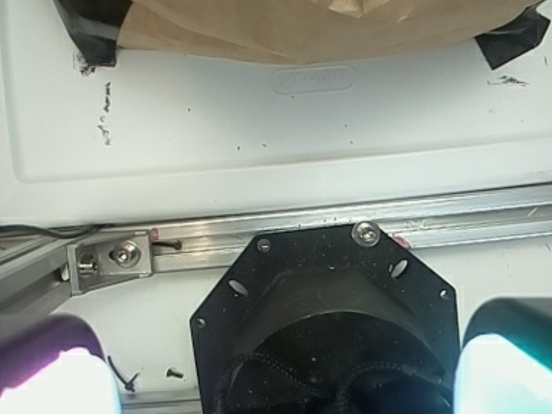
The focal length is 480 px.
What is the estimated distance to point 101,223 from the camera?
31.5 cm

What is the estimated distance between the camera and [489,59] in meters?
0.297

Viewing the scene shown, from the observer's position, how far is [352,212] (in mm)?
316

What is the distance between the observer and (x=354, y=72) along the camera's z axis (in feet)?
0.993

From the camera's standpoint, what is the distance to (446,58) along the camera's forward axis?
30.2 cm

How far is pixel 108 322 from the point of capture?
1.121 ft

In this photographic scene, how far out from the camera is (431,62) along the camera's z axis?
30.2cm

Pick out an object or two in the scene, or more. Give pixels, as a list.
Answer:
- silver aluminium rail [523, 210]

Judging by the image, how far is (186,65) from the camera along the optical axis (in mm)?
304
